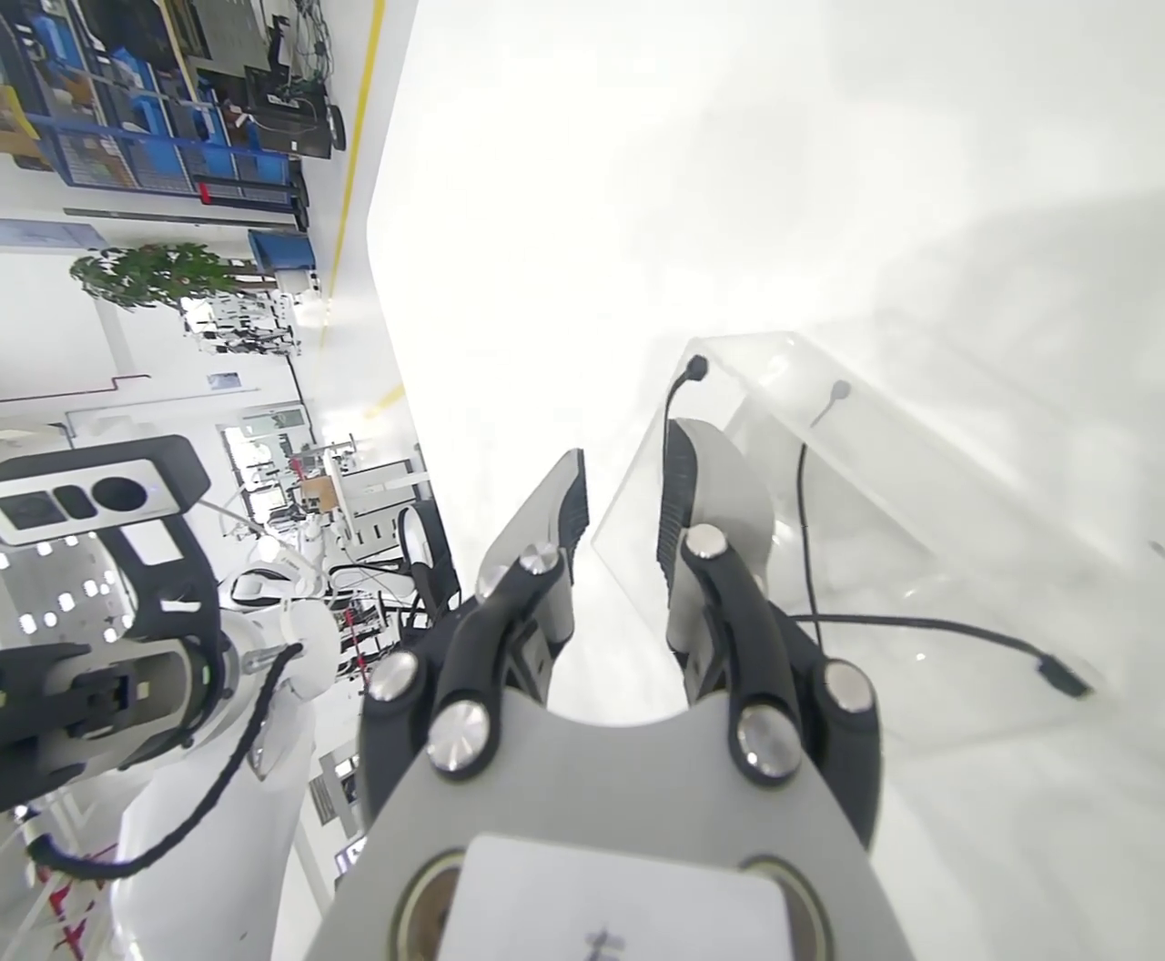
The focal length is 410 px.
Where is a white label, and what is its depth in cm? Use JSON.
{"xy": [528, 899], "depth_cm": 4.1}
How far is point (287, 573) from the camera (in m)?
2.17
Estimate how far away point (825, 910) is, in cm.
4.2
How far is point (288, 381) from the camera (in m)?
4.81
